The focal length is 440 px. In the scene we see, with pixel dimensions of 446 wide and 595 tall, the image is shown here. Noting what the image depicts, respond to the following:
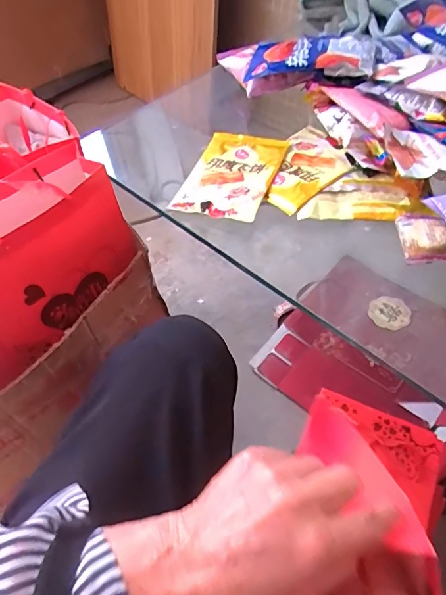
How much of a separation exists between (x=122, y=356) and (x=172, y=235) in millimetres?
781

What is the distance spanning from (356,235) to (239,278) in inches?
11.27

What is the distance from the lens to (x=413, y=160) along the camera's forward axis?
0.467 m

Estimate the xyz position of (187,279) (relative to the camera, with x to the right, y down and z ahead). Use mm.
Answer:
(-85, -45, 1068)

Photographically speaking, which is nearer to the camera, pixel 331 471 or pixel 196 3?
pixel 331 471

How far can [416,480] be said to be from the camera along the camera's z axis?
631 mm

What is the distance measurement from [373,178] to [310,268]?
572mm

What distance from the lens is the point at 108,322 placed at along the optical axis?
0.512 metres

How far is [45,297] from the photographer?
49.9 cm

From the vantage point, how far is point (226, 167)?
1.745ft

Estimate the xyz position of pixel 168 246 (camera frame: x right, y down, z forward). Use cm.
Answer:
(-14.4, -13.3, 115.1)

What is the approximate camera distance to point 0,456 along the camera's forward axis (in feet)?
1.662

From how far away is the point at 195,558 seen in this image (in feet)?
0.786

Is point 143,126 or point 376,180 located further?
point 143,126

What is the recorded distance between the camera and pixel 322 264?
3.443 ft

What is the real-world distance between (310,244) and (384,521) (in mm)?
835

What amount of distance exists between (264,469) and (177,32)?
139.6 centimetres

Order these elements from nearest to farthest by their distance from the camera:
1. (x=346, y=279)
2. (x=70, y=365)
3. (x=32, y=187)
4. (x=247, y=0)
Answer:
(x=32, y=187) → (x=70, y=365) → (x=346, y=279) → (x=247, y=0)

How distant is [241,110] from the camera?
68.7 cm

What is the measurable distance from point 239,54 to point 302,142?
0.185 meters

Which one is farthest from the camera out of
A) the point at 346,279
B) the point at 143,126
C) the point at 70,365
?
the point at 143,126

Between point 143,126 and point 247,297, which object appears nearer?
point 247,297

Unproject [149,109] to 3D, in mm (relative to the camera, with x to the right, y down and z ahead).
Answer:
(-253, -651, 1514)
